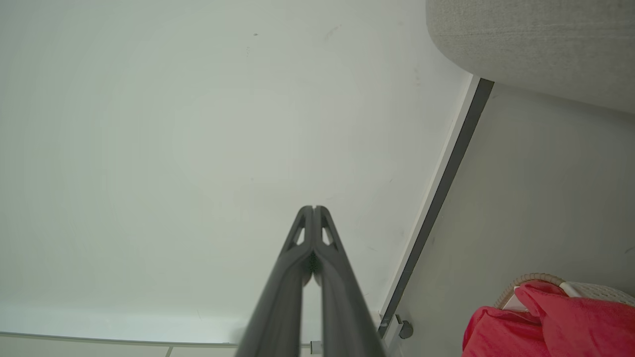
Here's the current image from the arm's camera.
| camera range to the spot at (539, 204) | 47.7 centimeters. |
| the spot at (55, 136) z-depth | 59.3 centimeters. |
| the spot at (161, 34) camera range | 49.9 centimeters. |
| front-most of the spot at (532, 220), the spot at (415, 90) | The spot at (532, 220). |
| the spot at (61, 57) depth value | 50.4 centimeters. |
